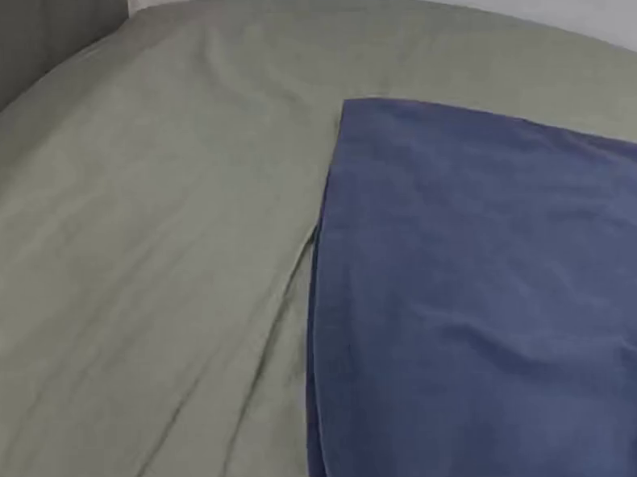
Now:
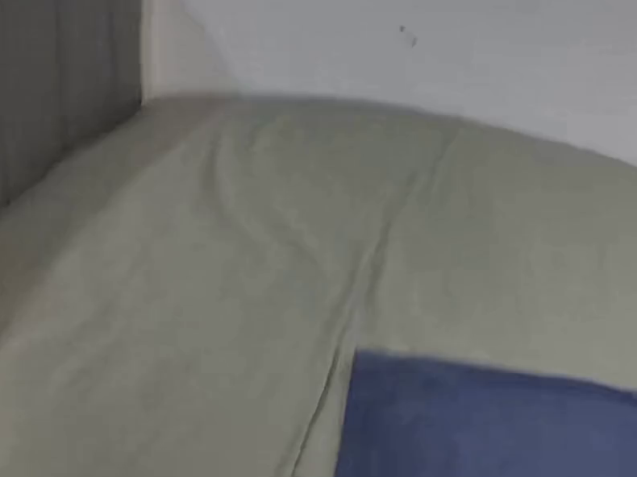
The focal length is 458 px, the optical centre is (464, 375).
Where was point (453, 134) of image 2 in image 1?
[452, 17]
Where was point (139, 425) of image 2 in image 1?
[119, 260]
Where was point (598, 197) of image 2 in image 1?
[605, 73]
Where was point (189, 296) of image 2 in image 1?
[178, 148]
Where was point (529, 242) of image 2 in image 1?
[535, 101]
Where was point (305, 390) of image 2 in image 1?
[299, 213]
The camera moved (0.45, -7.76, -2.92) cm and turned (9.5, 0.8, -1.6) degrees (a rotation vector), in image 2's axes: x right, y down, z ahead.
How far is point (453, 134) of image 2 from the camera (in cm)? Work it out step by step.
Match in image 1: (452, 17)
Lens distortion: too large to triangulate
Depth by eye ≈ 83.6 cm
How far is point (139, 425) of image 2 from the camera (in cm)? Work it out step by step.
Match in image 1: (119, 260)
Lens distortion: too large to triangulate
Depth by eye ≈ 27.7 cm
